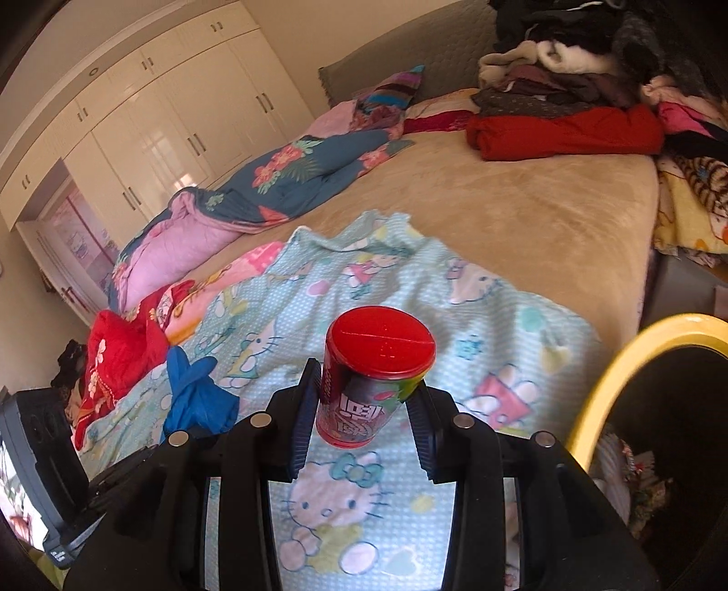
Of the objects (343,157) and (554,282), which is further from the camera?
(343,157)

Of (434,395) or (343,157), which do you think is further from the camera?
(343,157)

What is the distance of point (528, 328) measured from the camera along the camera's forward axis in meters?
0.21

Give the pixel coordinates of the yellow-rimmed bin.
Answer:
(605,386)

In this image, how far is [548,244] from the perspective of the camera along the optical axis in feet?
0.96

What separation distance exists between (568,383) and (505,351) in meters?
0.07

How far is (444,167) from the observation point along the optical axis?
630mm

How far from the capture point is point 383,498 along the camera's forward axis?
0.18 m

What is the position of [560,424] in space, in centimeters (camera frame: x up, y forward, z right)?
(-9.8, 15.9, 15.4)

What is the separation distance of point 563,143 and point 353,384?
64.7 cm

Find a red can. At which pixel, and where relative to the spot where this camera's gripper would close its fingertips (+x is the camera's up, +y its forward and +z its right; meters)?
(373, 377), offset (0.014, -0.051, 0.002)

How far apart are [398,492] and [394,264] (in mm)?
284

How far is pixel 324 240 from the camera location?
19.37 inches

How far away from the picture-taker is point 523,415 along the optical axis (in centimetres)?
17.3

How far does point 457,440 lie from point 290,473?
0.160ft

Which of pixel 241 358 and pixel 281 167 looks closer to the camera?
pixel 241 358

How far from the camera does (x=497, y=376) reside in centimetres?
20.0

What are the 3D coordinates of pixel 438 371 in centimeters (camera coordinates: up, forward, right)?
(-5.9, 21.7, 6.3)

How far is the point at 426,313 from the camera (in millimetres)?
278
